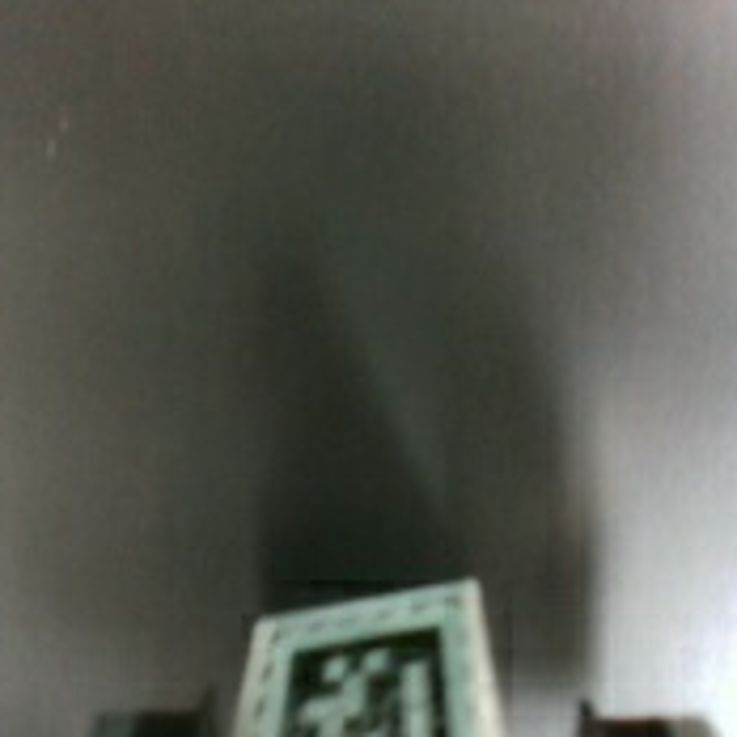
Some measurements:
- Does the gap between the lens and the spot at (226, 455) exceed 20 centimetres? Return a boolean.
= false
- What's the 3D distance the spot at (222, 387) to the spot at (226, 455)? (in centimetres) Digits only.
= 0.5
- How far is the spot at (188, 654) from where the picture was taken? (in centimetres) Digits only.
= 9.5
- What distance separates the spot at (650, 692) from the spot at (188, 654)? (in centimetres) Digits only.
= 6.5
